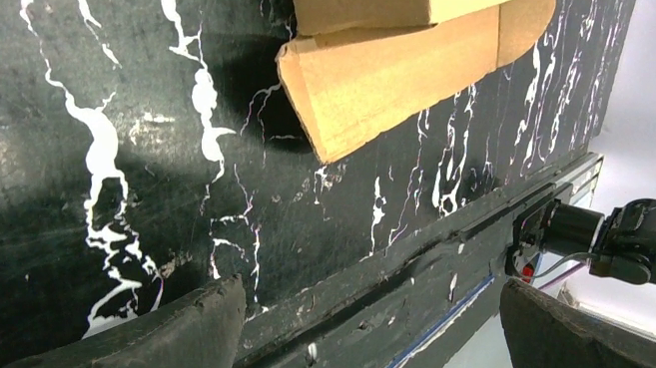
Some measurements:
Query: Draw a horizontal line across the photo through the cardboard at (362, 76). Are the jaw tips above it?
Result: no
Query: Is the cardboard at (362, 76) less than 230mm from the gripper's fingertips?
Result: yes
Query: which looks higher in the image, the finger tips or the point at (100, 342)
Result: the finger tips
